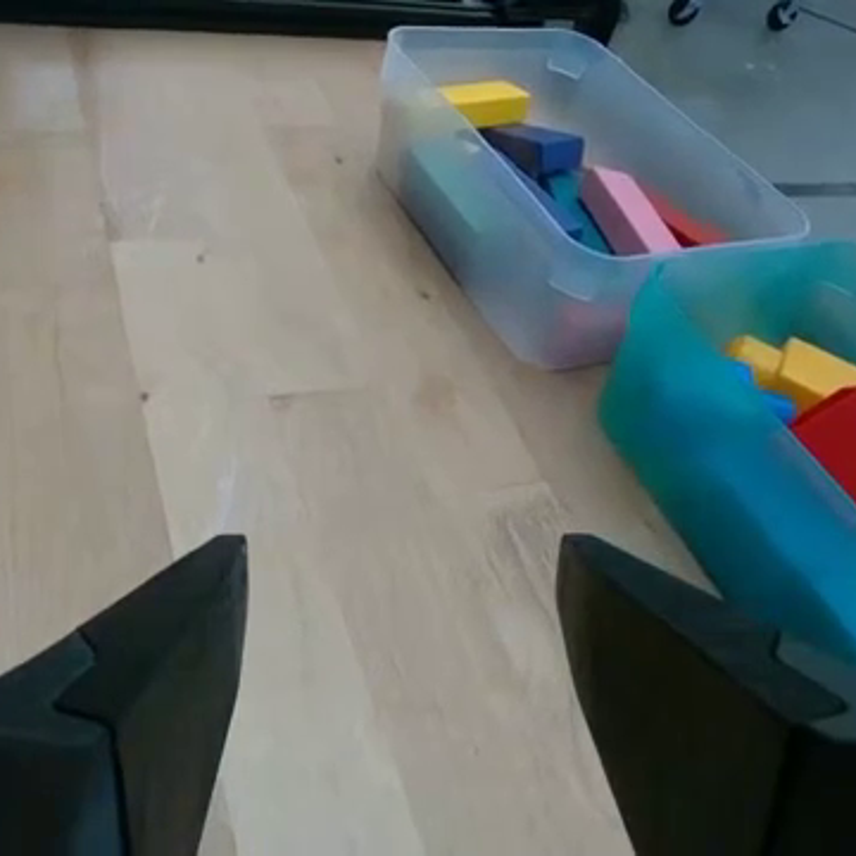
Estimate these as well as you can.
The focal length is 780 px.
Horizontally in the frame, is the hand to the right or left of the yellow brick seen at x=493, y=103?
Left.

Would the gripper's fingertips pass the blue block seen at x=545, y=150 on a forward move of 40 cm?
Yes.

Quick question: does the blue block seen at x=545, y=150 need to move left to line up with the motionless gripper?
Yes.

